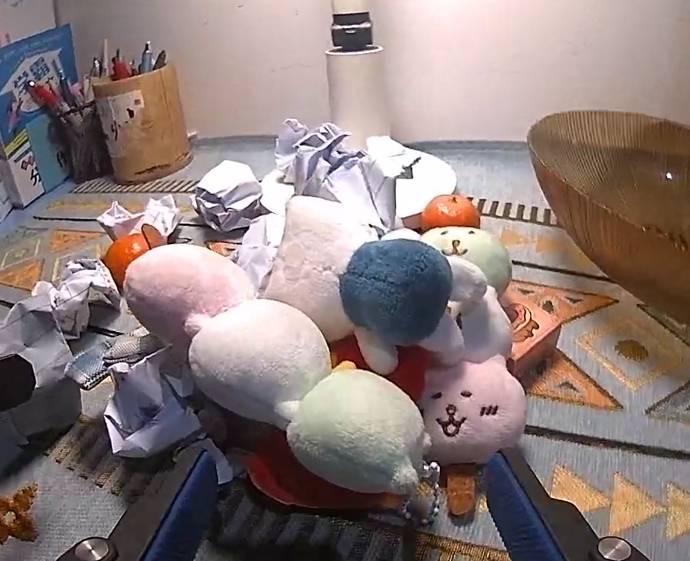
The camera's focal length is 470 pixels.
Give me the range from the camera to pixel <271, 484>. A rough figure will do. ~15 cm
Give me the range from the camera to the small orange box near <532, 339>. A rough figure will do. ~20 cm
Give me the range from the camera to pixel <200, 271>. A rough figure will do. ~14 cm
